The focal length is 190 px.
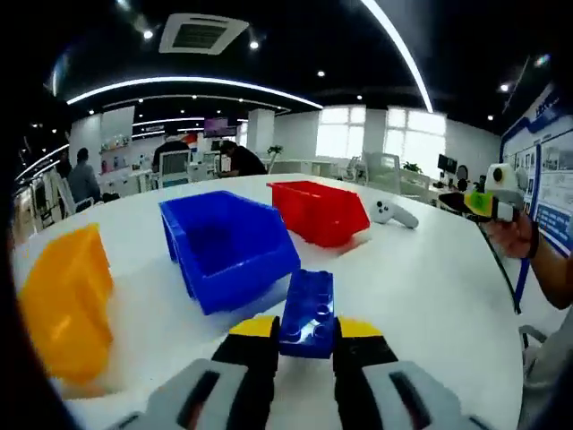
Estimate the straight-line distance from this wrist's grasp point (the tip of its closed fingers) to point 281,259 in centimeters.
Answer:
7.0

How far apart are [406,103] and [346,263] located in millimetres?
4811

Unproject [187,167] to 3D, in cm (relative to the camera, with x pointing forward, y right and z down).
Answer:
(208.7, -149.3, -85.3)

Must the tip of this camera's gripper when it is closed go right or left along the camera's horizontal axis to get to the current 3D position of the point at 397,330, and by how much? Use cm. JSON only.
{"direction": "right", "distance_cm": 9.9}

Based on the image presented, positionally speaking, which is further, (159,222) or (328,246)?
(159,222)

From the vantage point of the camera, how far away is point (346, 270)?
0.811 ft

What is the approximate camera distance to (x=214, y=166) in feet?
10.663

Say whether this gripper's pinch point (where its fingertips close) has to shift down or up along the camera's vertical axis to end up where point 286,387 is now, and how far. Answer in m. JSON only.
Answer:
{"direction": "down", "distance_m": 0.060}

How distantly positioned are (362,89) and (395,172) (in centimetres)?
323.2

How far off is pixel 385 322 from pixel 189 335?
0.612 ft

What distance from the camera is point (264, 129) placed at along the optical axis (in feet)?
16.007

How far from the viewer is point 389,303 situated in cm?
18.7

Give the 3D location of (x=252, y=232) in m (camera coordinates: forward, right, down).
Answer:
(0.239, -0.062, 0.002)

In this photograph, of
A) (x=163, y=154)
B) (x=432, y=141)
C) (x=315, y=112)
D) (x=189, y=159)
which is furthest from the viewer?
(x=315, y=112)

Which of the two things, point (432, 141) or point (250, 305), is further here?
point (432, 141)

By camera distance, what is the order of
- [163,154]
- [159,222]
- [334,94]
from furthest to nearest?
[334,94], [163,154], [159,222]

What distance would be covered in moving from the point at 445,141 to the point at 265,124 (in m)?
4.788

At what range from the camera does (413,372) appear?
0.048 meters

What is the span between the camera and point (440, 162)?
2920mm

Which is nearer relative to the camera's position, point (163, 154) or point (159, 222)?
point (159, 222)

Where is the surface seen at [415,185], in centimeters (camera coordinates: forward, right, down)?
(169.2, 122.9, -48.1)

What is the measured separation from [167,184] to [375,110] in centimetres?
466.5

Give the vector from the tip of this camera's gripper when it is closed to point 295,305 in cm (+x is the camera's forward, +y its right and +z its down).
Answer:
(-1.1, 0.0, -0.3)

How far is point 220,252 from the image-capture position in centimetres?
26.0

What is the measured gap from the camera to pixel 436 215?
1.969ft

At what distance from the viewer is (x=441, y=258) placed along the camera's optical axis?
0.941 feet

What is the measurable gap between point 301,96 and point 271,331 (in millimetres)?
5223
